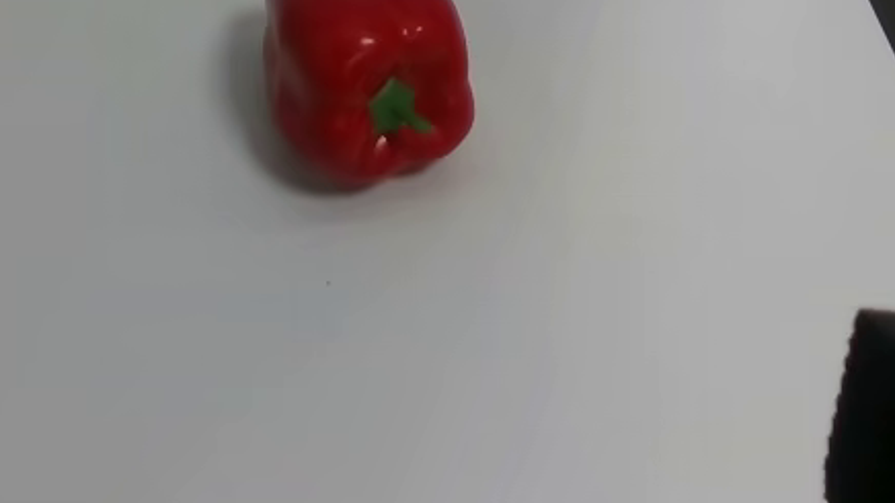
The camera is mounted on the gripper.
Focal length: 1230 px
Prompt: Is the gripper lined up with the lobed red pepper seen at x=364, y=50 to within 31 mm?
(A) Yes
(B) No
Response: B

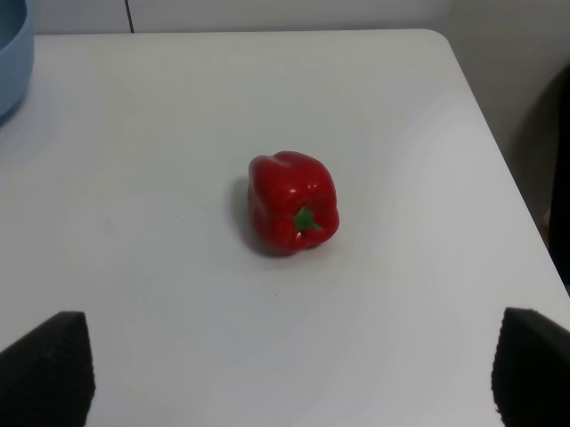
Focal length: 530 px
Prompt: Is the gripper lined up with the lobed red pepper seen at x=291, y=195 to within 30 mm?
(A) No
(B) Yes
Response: A

